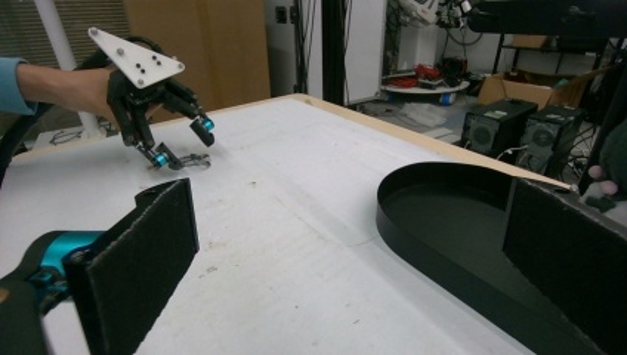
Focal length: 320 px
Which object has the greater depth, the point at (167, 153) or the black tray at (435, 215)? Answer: point at (167, 153)
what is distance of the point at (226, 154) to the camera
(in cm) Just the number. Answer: 47.6
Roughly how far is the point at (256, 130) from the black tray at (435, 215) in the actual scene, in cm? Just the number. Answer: 34.2
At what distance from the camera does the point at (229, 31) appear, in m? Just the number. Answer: 2.002
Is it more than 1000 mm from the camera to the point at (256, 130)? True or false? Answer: false
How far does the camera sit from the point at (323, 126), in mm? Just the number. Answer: 568
